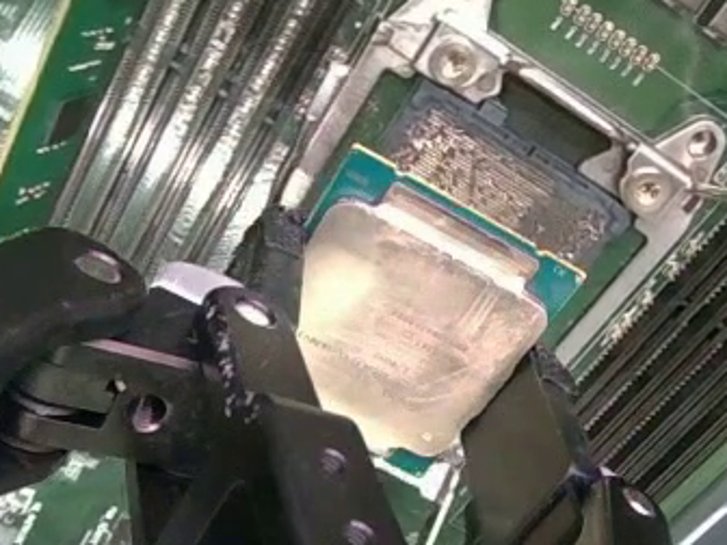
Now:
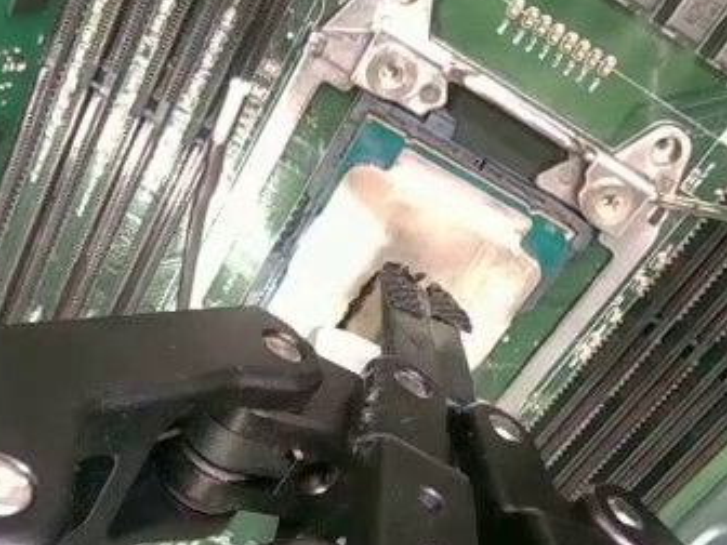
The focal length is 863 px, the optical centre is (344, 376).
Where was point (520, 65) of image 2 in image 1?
[570, 59]
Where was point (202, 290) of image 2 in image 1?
hidden
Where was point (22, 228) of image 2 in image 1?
[96, 196]
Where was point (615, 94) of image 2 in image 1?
[657, 89]
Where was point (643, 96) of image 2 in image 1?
[683, 91]
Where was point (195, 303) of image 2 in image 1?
hidden
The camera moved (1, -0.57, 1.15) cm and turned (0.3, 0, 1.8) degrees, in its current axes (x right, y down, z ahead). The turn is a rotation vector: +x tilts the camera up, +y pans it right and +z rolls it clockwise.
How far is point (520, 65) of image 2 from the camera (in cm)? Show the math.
In image 1: (570, 59)
Lens distortion: small
With the camera's turn undone = (570, 59) rotated by (-0.3, 0, -1.8) degrees = (560, 57)
Disparity in x = 560 - 520 = 40 px
Pixels from centre = 560 - 344 = 216 px
Depth = (focal length * move right - pixels from centre * move ahead) / disparity = (863 * 1 - 216 * 1.15) / 40 = (863 - 248.4) / 40 = 614.6 / 40 = 15.4 cm
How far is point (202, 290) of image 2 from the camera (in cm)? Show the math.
In image 1: hidden, so can't triangulate
Depth ≈ 17.4 cm
